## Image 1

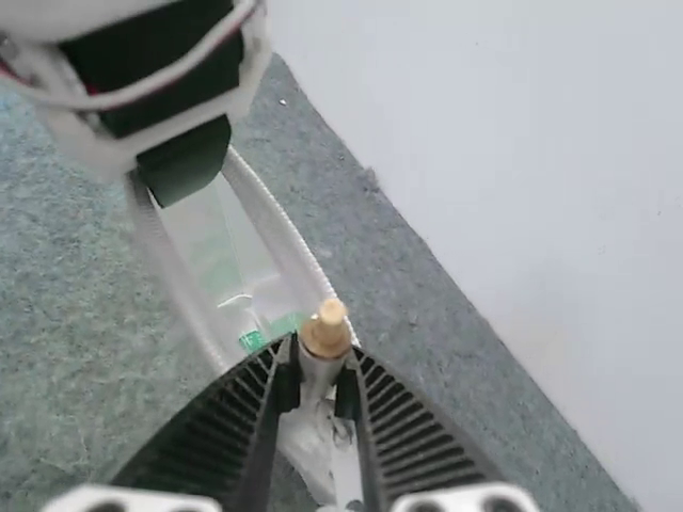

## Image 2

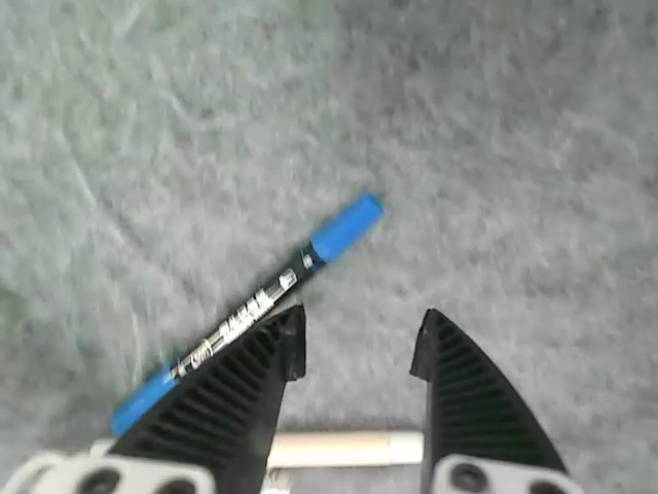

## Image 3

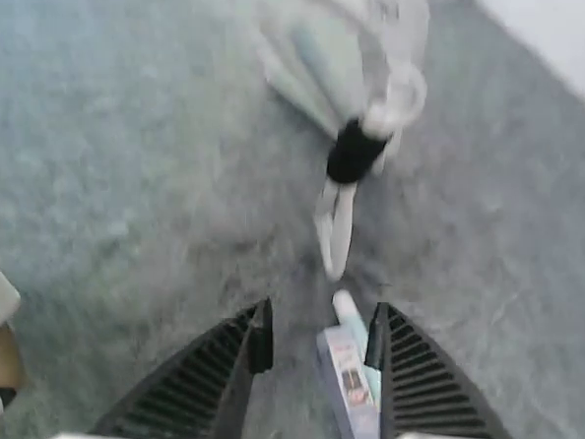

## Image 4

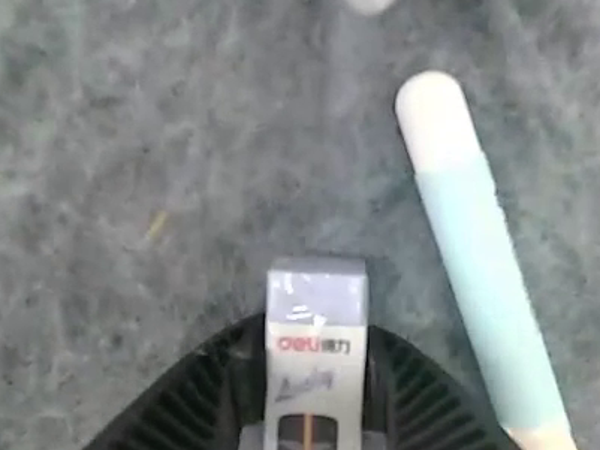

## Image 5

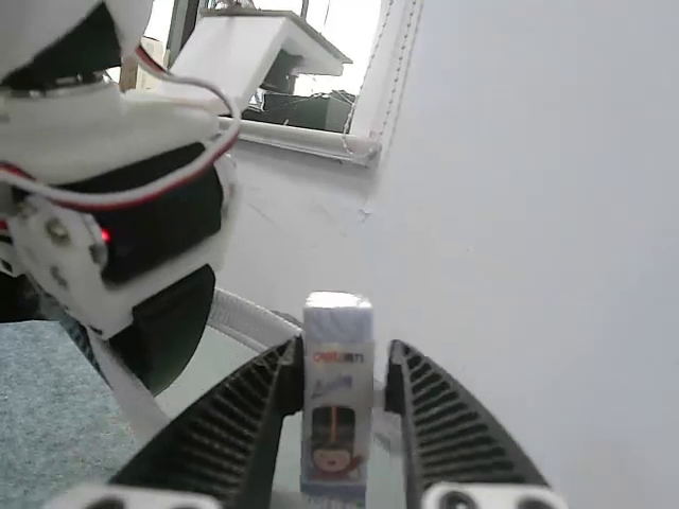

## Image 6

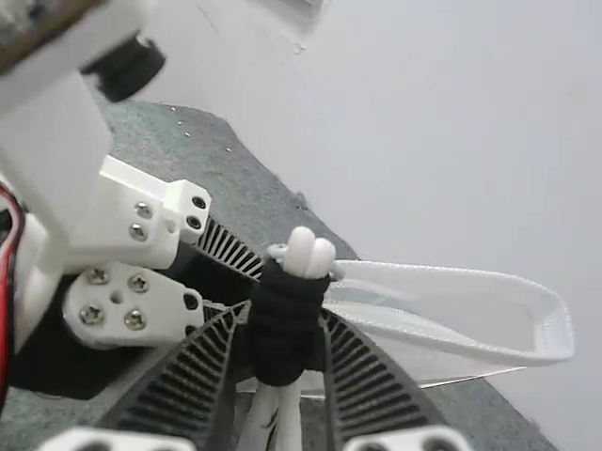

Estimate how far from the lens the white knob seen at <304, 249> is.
about 4.5 inches
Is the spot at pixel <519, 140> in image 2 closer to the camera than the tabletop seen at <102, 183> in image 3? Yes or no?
yes
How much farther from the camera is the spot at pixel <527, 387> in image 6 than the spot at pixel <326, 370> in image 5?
12.6 inches
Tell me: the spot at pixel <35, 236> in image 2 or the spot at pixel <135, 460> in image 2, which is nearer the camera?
the spot at pixel <135, 460> in image 2
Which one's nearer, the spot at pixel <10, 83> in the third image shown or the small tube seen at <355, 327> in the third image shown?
the small tube seen at <355, 327> in the third image shown
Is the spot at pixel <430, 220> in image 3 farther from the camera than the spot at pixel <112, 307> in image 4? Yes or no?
yes
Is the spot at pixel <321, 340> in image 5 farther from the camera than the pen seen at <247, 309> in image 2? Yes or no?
no
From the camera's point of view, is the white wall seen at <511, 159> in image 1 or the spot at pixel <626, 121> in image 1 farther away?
the white wall seen at <511, 159> in image 1
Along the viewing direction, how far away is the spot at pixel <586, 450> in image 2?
about 7.3 inches
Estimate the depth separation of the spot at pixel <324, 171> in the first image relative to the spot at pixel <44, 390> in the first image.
about 8.5 inches
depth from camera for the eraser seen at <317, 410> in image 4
about 4.4 inches
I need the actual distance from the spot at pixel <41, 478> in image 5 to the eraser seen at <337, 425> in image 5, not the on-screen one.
about 10.2 inches
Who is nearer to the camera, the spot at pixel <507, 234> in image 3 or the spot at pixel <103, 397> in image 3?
the spot at pixel <103, 397> in image 3
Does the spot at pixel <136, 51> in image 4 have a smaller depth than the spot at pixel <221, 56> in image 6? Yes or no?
yes
